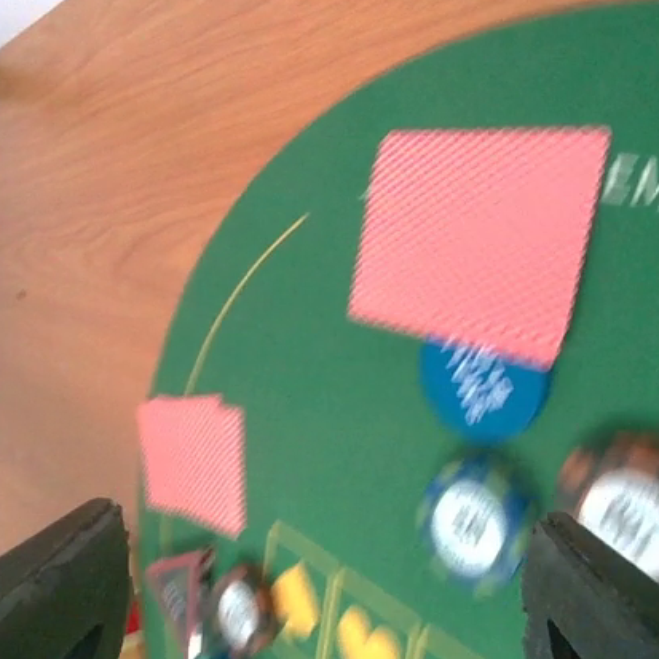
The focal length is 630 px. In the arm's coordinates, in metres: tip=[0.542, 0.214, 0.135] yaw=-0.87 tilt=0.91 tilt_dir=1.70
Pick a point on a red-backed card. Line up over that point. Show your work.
Red-backed card: pixel (477, 220)
Where the gripper would land: (633, 441)
Gap right in the image ~ -0.052 m
Gap up in the image ~ 0.066 m
Image right, in the arm's axes = (cos(yaw), sin(yaw)) = (cos(-0.87), sin(-0.87)) = (0.645, -0.764)
Image up, in the arm's axes = (-sin(yaw), cos(yaw)) = (0.764, 0.645)
Move = gap right * image right + gap up * image up = -0.052 * (0.645, -0.764) + 0.066 * (0.764, 0.645) = (0.017, 0.082) m
Goal = tip + move = (0.542, 0.214) + (0.017, 0.082) = (0.559, 0.296) m
Distance to move = sqrt(0.017**2 + 0.082**2) = 0.084 m
Lined up before moving (within 0.02 m)? 0.084 >= 0.02, so no
